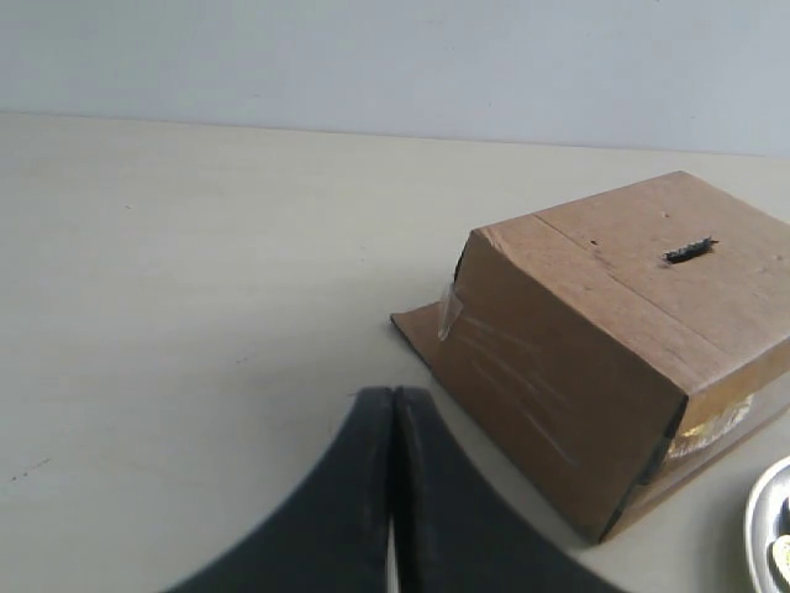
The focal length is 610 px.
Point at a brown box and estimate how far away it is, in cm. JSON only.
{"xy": [615, 365], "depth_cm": 25.4}
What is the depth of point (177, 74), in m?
0.604
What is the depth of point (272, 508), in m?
0.289
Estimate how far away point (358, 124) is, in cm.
66.4
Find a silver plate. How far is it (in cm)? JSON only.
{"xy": [767, 521], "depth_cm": 31.0}
